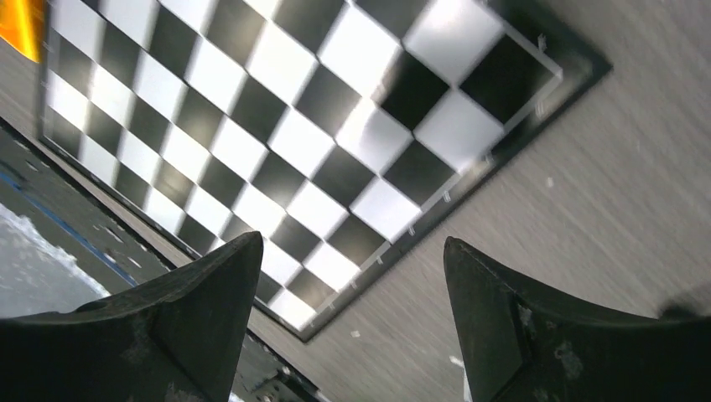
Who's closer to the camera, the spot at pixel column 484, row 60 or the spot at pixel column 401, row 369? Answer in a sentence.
I'd say the spot at pixel column 484, row 60.

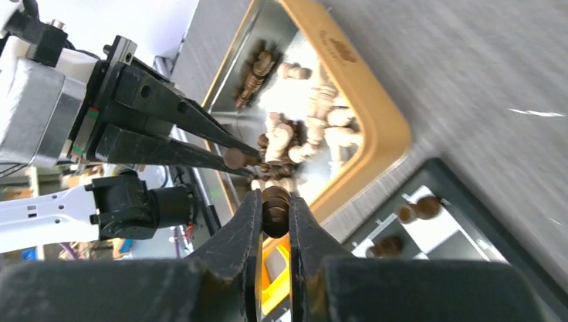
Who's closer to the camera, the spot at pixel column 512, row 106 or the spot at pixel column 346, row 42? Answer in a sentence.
I'd say the spot at pixel column 512, row 106.

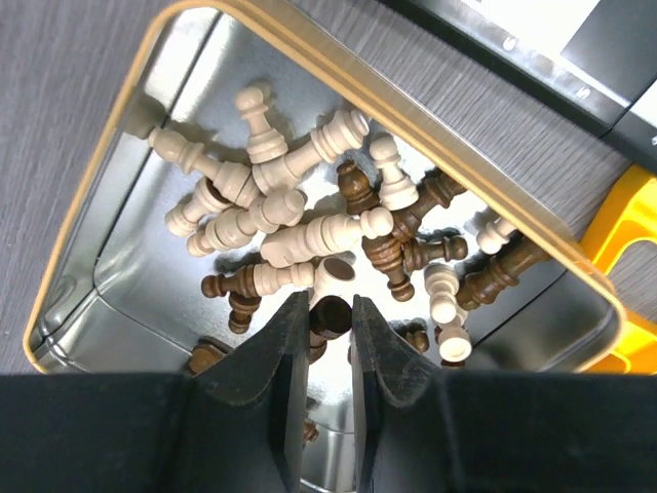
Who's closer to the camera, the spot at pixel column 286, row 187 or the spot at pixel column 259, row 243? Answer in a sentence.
I'd say the spot at pixel column 286, row 187.

